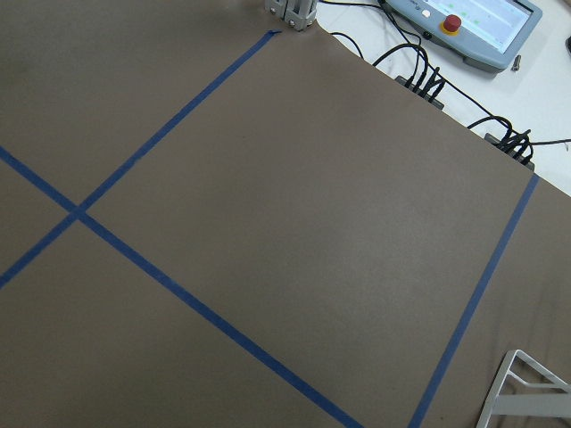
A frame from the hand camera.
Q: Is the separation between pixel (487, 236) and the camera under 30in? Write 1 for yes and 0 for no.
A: 1
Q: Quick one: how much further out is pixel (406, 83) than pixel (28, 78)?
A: 7.3in
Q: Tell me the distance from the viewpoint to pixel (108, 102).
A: 18.8in
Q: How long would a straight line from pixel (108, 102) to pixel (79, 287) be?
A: 8.5in
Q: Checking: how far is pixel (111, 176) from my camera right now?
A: 17.4in
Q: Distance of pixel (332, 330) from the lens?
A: 16.5in
